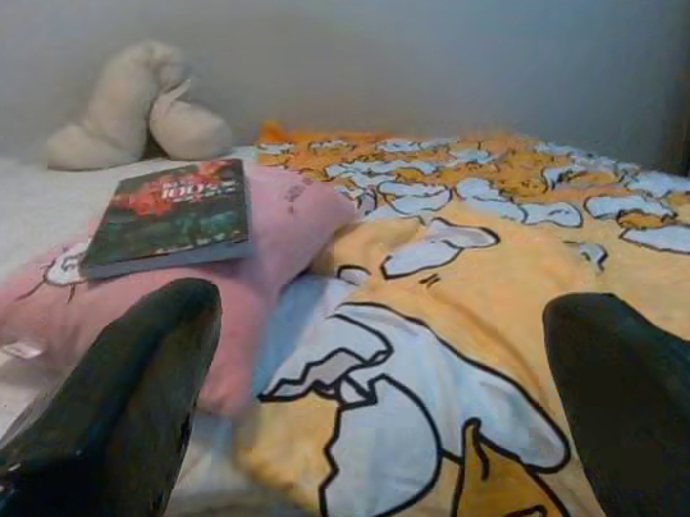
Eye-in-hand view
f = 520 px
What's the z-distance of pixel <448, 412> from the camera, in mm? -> The camera is 429 mm from pixel <448, 412>.
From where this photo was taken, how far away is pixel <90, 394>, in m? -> It's roughly 0.063 m from the lens.
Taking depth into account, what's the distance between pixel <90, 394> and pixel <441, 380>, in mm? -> Approximately 410 mm.
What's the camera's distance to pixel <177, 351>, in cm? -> 8.0 cm or so.
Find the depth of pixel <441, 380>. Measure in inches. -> 17.6 in from the camera.
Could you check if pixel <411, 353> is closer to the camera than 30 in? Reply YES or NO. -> YES.
